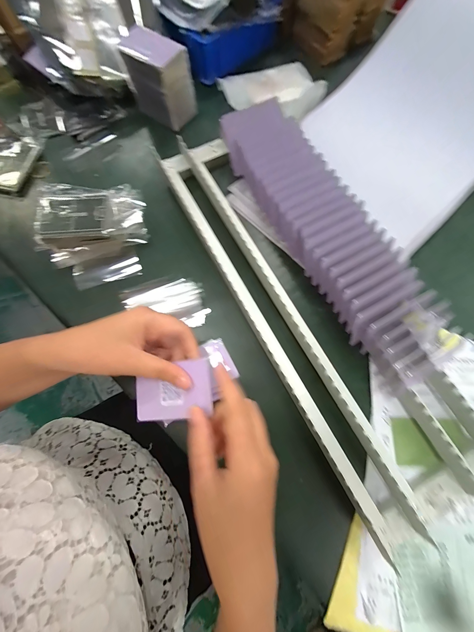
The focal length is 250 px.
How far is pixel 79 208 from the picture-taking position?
31.8 centimetres

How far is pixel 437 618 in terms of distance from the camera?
0.240 m

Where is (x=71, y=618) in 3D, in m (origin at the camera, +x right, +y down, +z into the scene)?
(-0.116, 0.212, 0.172)

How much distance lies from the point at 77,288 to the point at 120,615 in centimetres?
33.9

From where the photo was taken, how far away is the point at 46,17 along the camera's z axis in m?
0.384

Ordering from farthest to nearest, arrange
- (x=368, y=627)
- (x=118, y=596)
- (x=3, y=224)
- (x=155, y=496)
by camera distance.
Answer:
(x=3, y=224) → (x=155, y=496) → (x=368, y=627) → (x=118, y=596)

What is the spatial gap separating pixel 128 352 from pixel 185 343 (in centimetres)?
5.2

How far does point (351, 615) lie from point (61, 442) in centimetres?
40.4

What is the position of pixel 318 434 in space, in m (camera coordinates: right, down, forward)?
(0.108, 0.158, 0.329)

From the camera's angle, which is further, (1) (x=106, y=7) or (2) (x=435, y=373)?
(1) (x=106, y=7)

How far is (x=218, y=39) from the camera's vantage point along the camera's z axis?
40.5 cm

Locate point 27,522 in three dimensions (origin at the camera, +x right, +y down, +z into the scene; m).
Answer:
(-0.156, 0.153, 0.182)

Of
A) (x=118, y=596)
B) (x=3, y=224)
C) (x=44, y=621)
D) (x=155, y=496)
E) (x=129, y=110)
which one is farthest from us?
(x=129, y=110)

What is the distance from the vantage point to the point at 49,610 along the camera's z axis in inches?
6.74

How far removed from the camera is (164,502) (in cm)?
34.4

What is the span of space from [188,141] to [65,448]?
49.2 centimetres

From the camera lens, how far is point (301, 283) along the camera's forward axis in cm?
35.9

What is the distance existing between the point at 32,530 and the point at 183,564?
0.870 ft

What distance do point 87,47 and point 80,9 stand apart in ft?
0.146

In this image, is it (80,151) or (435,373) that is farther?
(80,151)

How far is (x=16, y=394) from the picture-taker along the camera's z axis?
0.835ft

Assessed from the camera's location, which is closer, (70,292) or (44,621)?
(44,621)

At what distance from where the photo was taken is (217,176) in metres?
0.407
